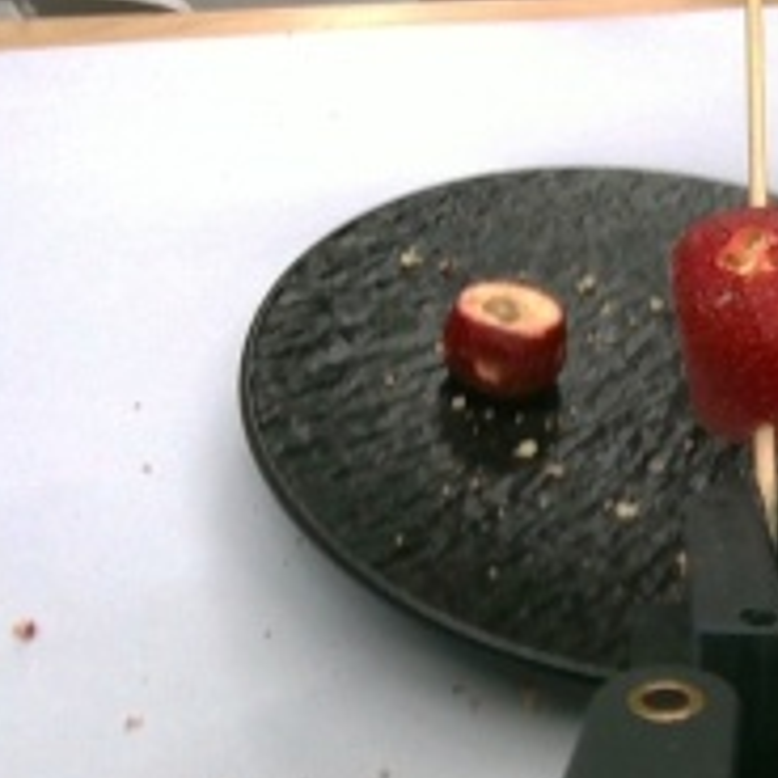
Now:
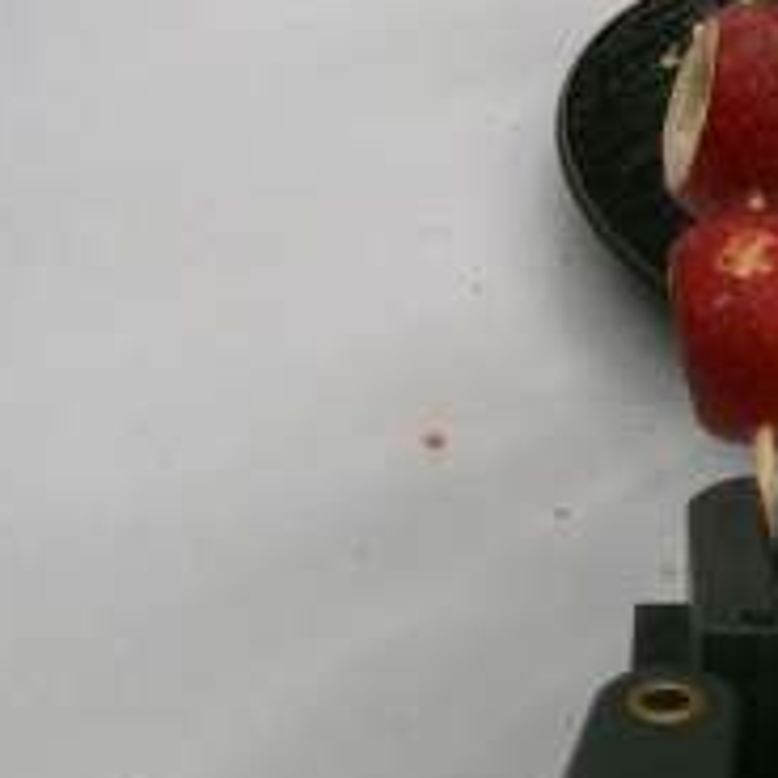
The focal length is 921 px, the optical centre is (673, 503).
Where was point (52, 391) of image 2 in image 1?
out of view
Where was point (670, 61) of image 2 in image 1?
[410, 258]
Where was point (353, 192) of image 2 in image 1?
[61, 356]
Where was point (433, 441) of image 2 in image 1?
[27, 631]
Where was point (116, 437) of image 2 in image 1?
out of view
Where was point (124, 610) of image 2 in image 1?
out of view
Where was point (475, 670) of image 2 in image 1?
out of view
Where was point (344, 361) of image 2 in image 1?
out of view
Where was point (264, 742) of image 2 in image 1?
out of view
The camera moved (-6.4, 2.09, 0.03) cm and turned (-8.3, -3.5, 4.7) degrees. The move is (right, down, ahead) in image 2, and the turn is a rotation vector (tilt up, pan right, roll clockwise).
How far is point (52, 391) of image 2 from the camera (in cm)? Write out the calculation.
Match in image 1: out of view, so can't triangulate
Depth ≈ 19.0 cm
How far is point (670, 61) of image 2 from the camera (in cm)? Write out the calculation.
Match in image 1: (410, 258)
Lens distortion: small
With the camera's turn undone = (410, 258) rotated by (8.3, 3.5, -4.7) degrees = (433, 135)
Disparity in x = 433 - 670 = -237 px
Pixels from centre = 433 - 673 = -240 px
Depth = (focal length · move right - pixels from centre · move ahead) / disparity = (921 · (-6.4) - (-240) · 0.03) / (-237) = (-5894.4 - (-7.2)) / (-237) = -5887.2 / (-237) = 24.8 cm
